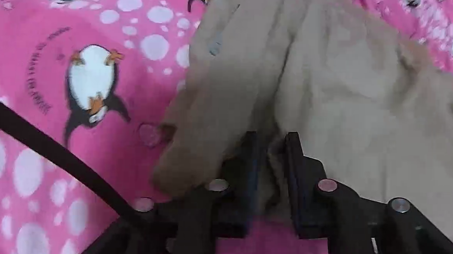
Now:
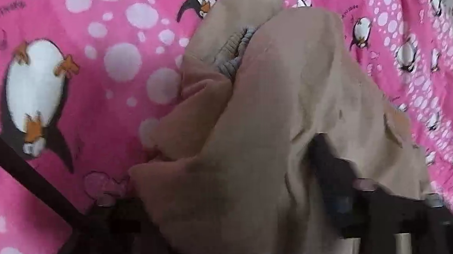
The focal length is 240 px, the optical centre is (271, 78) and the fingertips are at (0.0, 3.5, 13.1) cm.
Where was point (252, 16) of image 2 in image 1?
out of view
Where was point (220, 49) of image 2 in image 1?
[227, 22]
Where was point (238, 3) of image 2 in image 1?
out of view
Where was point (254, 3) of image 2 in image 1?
out of view
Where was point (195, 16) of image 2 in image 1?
[201, 5]
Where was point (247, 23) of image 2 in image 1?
out of view
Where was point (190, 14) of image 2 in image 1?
[197, 4]
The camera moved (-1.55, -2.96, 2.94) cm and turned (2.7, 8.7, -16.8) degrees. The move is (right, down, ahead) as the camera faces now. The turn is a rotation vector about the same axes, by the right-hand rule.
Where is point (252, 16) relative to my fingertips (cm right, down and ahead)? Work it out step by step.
Same point in image 1: out of view, so can't triangulate
Depth by eye: about 16.7 cm
Right of the camera = (x - centre x) * depth / focal length = (252 - 271) * 16.7 / 240 = -1.3 cm
Down from the camera = (y - centre y) * depth / focal length = (16 - 78) * 16.7 / 240 = -4.3 cm
From the fingertips = (right, down, depth) - fingertips = (-1.3, -4.3, 16.7) - (0.0, 3.5, 13.1) = (-1.3, -7.8, 3.6) cm
Is that point where the fingertips would close? no
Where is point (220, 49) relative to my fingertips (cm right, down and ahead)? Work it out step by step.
Same point in image 1: (227, 22)
Lens distortion: too large to triangulate
Depth by eye: about 14.7 cm
Right of the camera = (x - centre x) * depth / focal length = (220 - 271) * 14.7 / 240 = -3.1 cm
Down from the camera = (y - centre y) * depth / focal length = (49 - 78) * 14.7 / 240 = -1.8 cm
From the fingertips = (right, down, depth) - fingertips = (-3.1, -1.8, 14.7) - (0.0, 3.5, 13.1) = (-3.1, -5.3, 1.6) cm
Is that point where the fingertips would close? no
